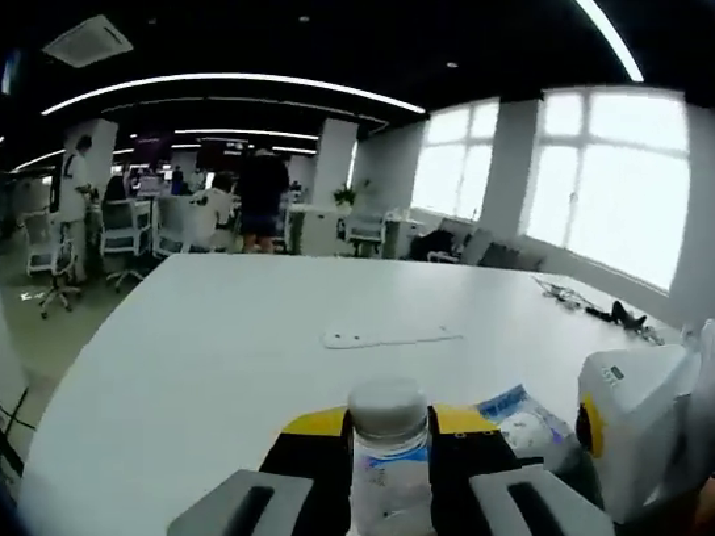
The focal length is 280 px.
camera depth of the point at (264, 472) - 6.2cm.
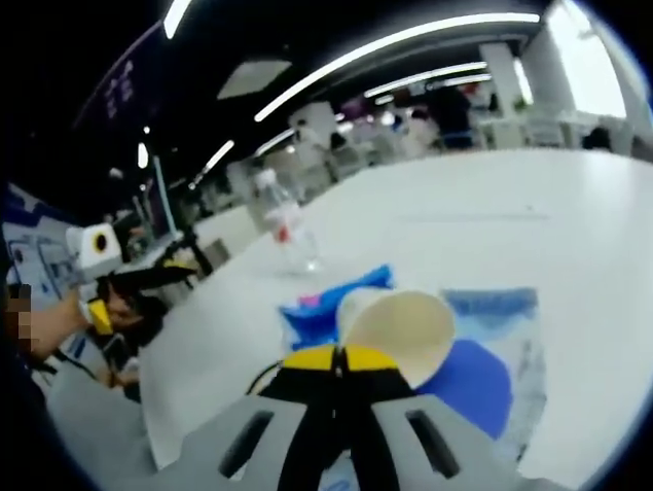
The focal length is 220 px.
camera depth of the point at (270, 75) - 237.5cm.
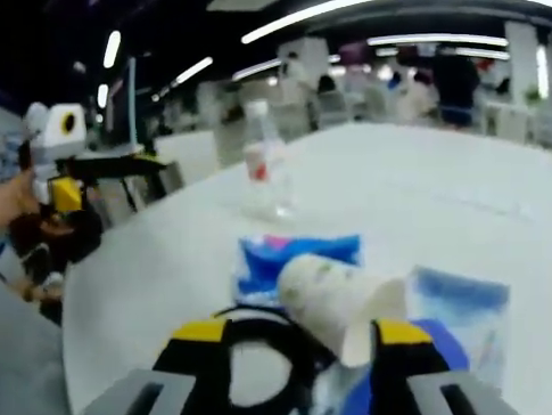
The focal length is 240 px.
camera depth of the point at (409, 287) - 18.7cm.
